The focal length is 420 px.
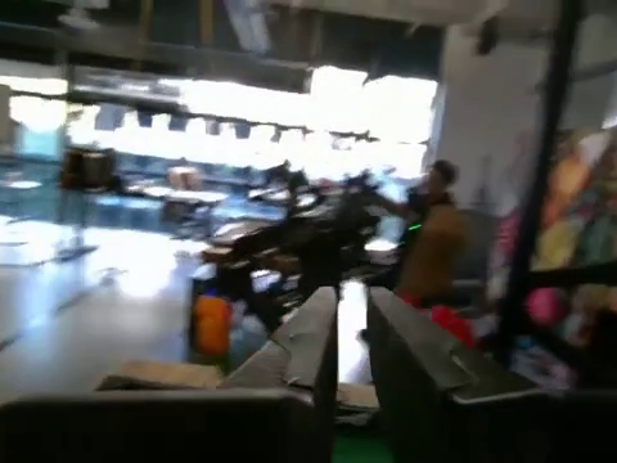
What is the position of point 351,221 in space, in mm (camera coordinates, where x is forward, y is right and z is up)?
(707, 73, 16)

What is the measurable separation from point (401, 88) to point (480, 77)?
2.641 feet

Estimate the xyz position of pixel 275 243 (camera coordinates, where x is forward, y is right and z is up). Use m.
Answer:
(0.830, -0.065, -0.024)

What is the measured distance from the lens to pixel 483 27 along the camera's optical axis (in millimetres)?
4264

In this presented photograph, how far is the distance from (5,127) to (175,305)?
8.380 ft

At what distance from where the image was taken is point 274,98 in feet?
14.619

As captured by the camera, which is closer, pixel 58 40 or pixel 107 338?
pixel 107 338

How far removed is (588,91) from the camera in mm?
3613

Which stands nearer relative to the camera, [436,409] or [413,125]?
[436,409]

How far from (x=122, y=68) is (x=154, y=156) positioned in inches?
37.12

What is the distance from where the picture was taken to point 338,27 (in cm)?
440.1

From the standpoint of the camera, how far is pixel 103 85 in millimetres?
4299

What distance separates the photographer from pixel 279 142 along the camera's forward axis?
14.716 feet

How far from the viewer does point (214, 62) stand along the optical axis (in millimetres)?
4349

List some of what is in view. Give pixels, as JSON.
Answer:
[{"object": "blurred person", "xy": [431, 245]}]

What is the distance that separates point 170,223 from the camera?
4.407 metres

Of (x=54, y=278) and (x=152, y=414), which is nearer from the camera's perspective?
(x=152, y=414)

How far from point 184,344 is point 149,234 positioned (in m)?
1.909
